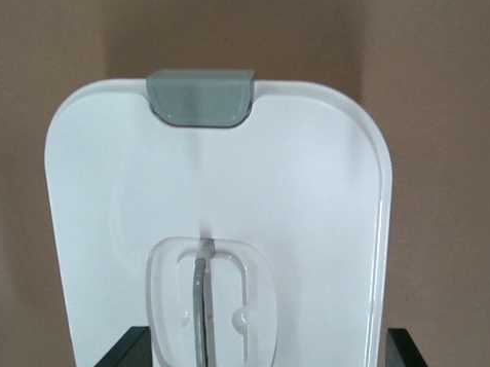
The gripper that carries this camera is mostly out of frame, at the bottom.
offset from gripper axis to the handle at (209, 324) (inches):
left by 2.0 and down by 1.5
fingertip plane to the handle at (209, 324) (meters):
0.117
